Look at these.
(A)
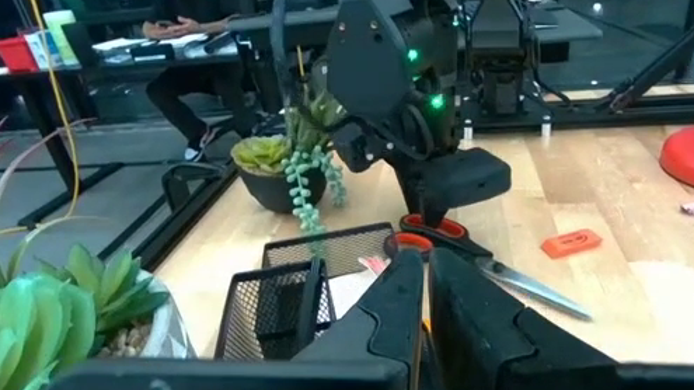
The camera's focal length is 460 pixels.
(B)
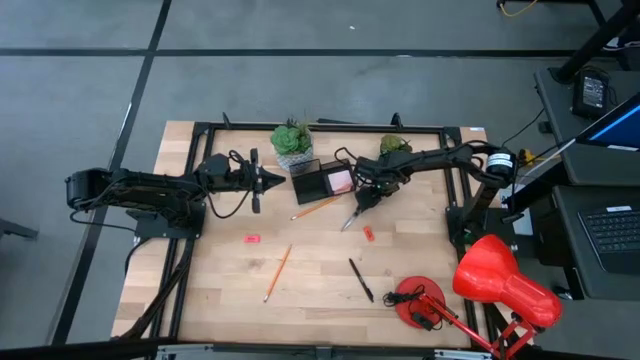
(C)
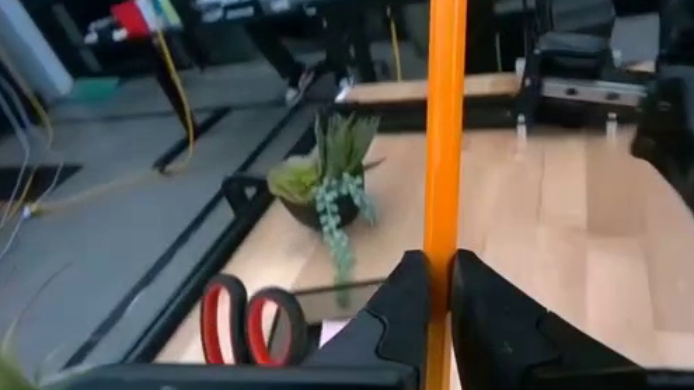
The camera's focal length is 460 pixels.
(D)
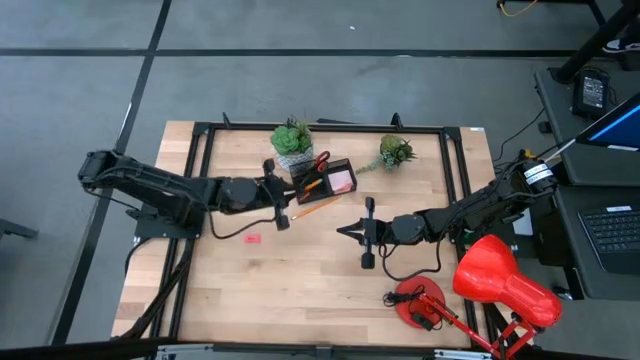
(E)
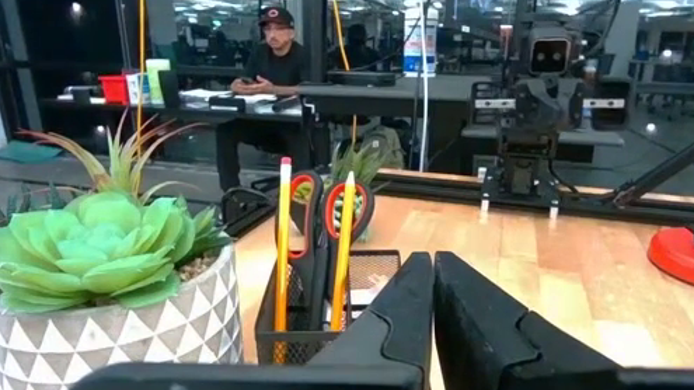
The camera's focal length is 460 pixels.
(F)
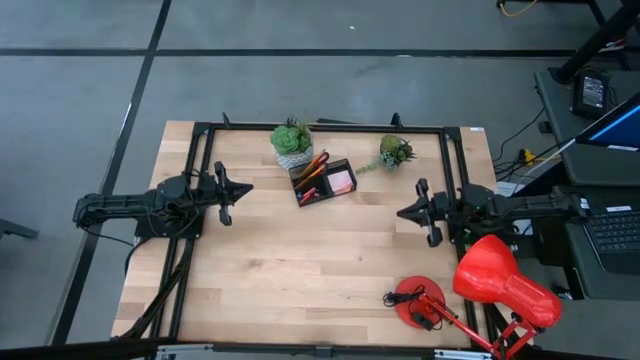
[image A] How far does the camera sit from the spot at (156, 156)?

Approximately 3058mm.

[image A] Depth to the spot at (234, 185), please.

Approximately 593mm.

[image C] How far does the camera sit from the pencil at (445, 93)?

That's 92mm.

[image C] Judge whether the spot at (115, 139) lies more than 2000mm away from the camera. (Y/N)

Y

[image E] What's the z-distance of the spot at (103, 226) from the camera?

It's 245mm away.

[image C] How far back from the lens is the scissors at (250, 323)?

Roughly 257mm.

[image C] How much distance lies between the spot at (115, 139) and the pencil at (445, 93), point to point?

roughly 3713mm

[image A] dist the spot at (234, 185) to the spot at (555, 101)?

I'd say 467mm.

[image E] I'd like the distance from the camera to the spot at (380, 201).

It's 754mm away.

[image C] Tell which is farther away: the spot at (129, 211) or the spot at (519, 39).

The spot at (129, 211) is the more distant one.

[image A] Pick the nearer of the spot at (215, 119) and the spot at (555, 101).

It looks like the spot at (555, 101) is nearer.

